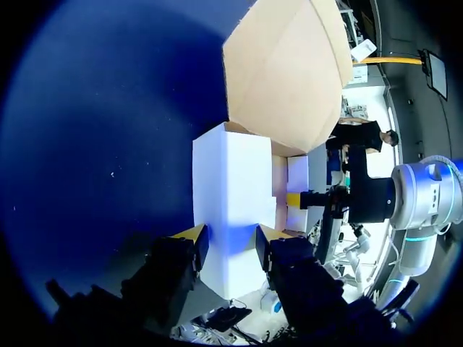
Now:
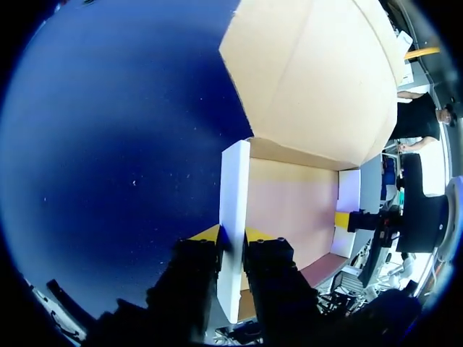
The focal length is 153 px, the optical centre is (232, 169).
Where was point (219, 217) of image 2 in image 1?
[193, 206]
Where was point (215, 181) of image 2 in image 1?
[188, 169]
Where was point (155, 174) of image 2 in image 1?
[132, 163]
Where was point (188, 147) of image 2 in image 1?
[164, 136]
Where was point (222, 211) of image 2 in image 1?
[198, 198]
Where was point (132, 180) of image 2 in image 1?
[108, 170]
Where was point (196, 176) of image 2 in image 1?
[172, 165]
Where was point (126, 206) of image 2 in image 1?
[102, 199]
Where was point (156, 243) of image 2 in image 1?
[136, 237]
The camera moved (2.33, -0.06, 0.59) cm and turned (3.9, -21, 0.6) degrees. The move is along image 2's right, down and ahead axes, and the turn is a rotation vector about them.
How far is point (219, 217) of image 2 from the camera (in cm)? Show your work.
Match in image 1: (193, 206)
Lens distortion: small
With the camera's turn undone = (193, 206) rotated by (-3.9, 21, -0.6) degrees = (250, 216)
Parallax in x = 250 - 219 = 31 px
Pixels from centre = 250 - 232 = 18 px
Depth = (focal length · move right - pixels from centre · move ahead) / parallax = (153 · 2.33 - 18 · 0.59) / 31 = (356.49 - 10.62) / 31 = 345.87 / 31 = 11.2 cm
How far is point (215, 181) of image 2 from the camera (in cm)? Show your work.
Match in image 1: (188, 169)
Lens distortion: small
With the camera's turn undone = (188, 169) rotated by (-3.9, 21, -0.6) degrees = (245, 180)
Parallax in x = 245 - 215 = 30 px
Pixels from centre = 245 - 232 = 13 px
Depth = (focal length · move right - pixels from centre · move ahead) / parallax = (153 · 2.33 - 13 · 0.59) / 30 = (356.49 - 7.67) / 30 = 348.82 / 30 = 11.6 cm
